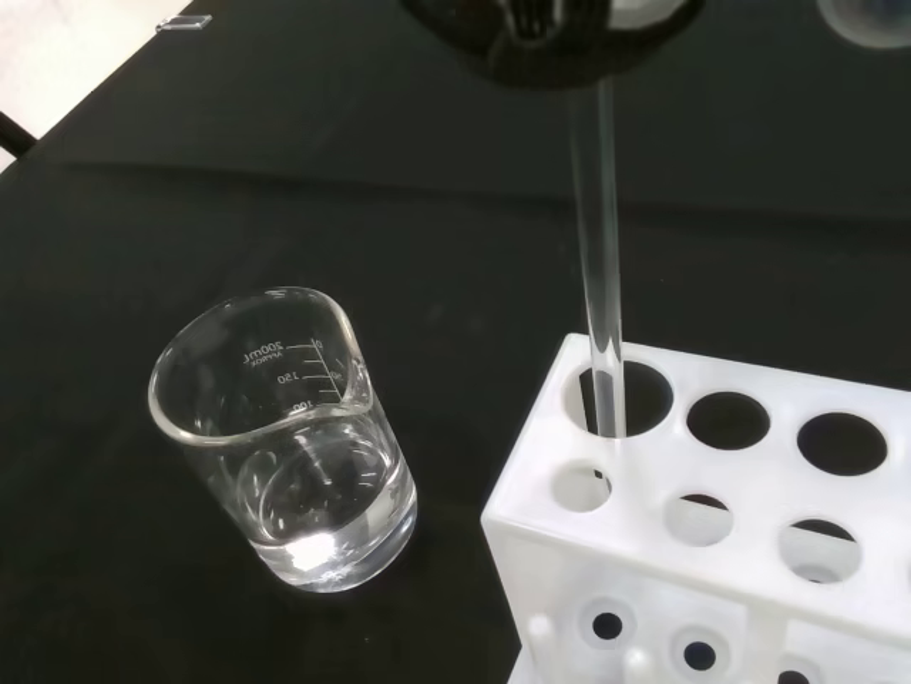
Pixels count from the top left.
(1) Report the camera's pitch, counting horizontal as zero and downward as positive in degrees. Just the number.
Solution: 45
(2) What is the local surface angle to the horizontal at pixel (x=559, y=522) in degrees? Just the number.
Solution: 1
